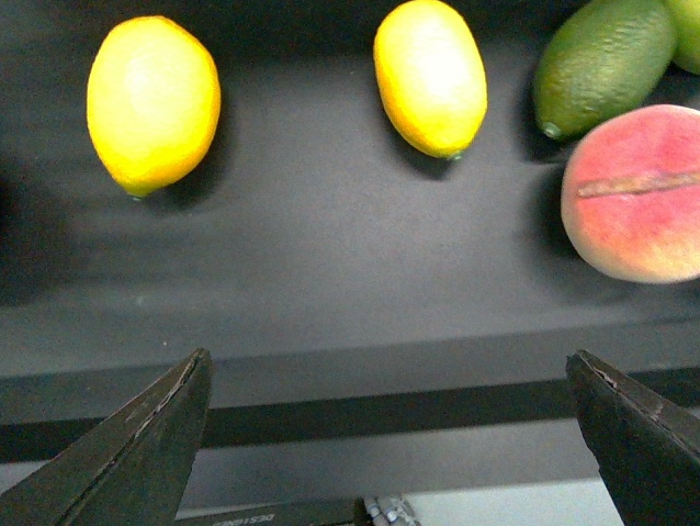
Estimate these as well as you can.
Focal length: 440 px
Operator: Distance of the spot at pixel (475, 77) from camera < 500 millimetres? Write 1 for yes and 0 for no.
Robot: 1
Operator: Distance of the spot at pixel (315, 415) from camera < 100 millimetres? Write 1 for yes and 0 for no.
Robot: 0
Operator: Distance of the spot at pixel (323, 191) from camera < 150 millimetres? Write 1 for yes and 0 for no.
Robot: 0
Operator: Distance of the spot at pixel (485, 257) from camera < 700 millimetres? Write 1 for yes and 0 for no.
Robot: 1
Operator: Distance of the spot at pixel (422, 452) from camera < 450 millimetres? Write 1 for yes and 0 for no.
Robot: 1
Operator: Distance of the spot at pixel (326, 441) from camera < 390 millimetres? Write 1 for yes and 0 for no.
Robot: 1
